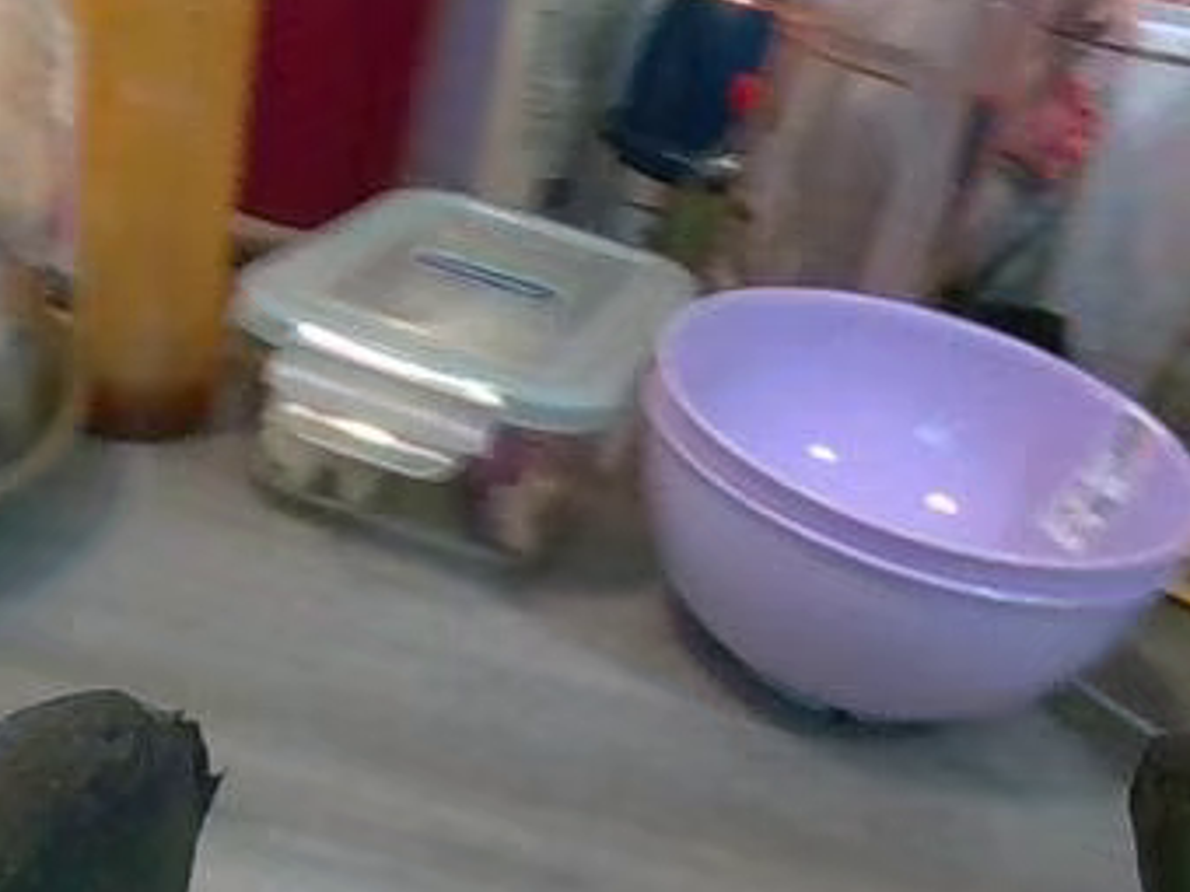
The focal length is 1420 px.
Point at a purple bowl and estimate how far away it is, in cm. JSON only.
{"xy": [918, 498], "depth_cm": 41.2}
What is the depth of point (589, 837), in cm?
32.4
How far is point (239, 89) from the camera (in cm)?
39.0
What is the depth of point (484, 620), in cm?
38.9
